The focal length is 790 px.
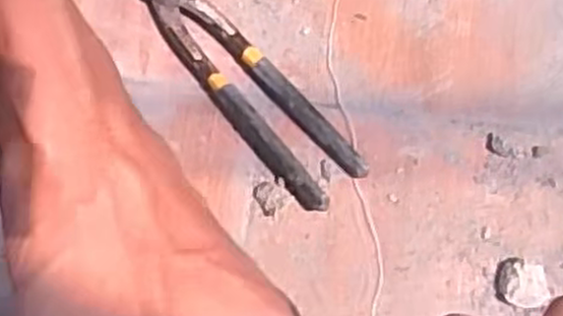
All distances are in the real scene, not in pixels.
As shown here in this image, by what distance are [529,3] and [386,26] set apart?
0.356 ft

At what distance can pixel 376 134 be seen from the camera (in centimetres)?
56.3

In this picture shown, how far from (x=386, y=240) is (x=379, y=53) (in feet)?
0.454

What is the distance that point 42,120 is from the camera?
210mm

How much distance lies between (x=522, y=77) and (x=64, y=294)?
44.4 centimetres

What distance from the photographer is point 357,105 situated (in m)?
0.568

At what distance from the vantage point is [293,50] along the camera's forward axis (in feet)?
1.903

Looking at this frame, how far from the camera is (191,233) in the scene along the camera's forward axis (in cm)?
22.6

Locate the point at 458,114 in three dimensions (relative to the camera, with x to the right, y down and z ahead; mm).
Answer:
(127, -31, 564)

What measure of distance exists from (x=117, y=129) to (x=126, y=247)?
3.3cm

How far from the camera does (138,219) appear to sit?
217mm

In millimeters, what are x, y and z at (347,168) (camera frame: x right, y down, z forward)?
(46, 7, 546)

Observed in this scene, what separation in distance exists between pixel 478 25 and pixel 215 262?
414 millimetres

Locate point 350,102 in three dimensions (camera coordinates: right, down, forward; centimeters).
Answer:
(5.0, -4.0, 56.9)

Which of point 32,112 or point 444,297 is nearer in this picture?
point 32,112

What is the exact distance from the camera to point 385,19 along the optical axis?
0.584m

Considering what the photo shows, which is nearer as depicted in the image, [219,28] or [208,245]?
[208,245]

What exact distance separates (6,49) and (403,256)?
1.232 ft

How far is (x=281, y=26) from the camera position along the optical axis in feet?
1.919

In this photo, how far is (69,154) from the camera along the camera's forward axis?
8.35 inches

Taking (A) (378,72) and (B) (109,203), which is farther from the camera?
(A) (378,72)
